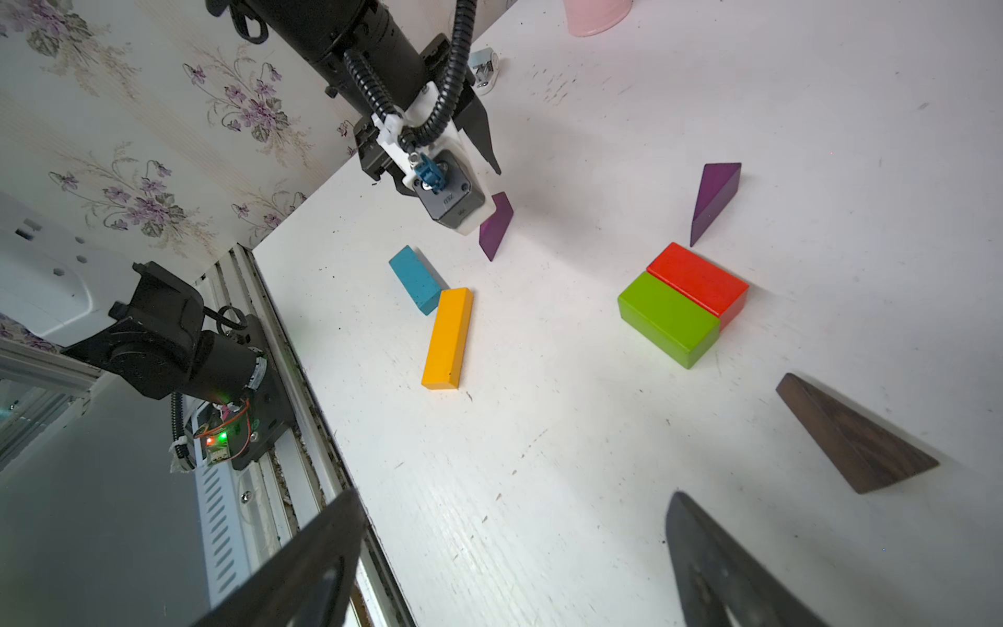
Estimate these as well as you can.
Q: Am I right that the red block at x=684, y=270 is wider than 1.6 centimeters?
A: yes
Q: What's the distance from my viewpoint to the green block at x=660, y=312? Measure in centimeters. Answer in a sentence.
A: It's roughly 24.3 centimeters from the lens.
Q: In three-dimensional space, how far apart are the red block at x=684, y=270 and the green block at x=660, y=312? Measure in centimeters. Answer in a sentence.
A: The distance is about 3.5 centimeters.
